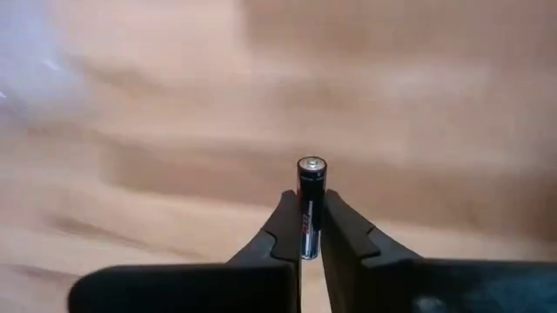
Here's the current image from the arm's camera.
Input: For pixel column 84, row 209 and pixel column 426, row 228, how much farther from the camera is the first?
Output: ~4.6cm
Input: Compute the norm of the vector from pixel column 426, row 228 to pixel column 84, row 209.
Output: ~24.8cm
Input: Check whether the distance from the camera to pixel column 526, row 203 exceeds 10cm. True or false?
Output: True
